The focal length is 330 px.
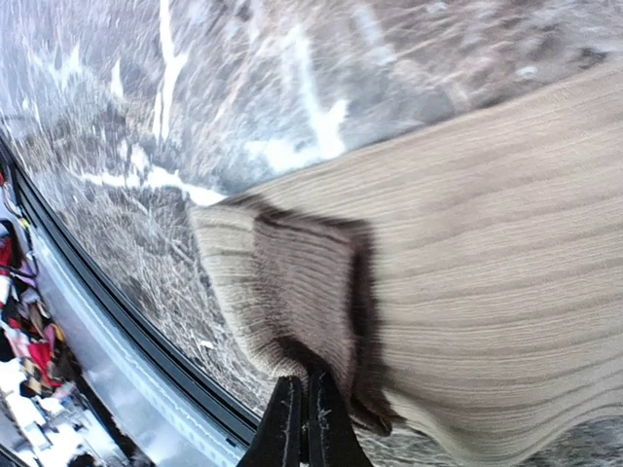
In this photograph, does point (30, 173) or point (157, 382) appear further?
point (30, 173)

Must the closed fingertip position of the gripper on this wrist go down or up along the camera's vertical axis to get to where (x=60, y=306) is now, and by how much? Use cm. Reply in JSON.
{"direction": "down", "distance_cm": 4.7}

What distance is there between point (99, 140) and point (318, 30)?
0.400 ft

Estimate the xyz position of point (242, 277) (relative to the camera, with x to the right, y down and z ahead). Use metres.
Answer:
(-0.018, 0.013, 0.099)

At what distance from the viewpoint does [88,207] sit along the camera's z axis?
0.555 feet

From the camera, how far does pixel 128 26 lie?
0.10 meters

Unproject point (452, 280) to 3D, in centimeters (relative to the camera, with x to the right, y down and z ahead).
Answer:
(3.0, 1.0, 6.3)

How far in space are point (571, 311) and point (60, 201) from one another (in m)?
0.28

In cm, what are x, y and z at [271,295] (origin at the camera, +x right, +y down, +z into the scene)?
(-0.9, 1.7, 9.2)

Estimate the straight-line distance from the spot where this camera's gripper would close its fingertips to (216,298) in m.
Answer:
0.05

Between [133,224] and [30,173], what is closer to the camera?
[133,224]

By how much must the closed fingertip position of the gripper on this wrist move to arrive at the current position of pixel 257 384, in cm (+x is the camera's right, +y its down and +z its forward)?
(-1.9, 1.0, 3.3)

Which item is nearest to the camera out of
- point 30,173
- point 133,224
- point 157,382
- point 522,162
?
point 522,162

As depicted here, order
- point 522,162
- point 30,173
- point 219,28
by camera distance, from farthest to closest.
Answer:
point 30,173
point 219,28
point 522,162

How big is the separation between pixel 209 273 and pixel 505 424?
0.10 m

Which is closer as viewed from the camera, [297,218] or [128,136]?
[297,218]

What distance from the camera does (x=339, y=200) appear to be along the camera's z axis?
0.07 m

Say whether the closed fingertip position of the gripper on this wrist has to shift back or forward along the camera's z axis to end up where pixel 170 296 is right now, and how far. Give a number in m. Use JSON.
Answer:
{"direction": "forward", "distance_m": 0.047}

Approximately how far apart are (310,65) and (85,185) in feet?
0.52

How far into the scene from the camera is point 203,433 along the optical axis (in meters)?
0.19

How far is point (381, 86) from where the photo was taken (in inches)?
2.36

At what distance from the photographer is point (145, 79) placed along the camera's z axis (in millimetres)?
99

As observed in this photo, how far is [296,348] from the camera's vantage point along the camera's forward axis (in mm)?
91

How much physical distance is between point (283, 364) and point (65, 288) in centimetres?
30.9

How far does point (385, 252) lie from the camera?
70 mm

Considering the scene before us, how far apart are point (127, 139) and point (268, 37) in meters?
0.08

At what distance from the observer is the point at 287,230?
0.08 metres
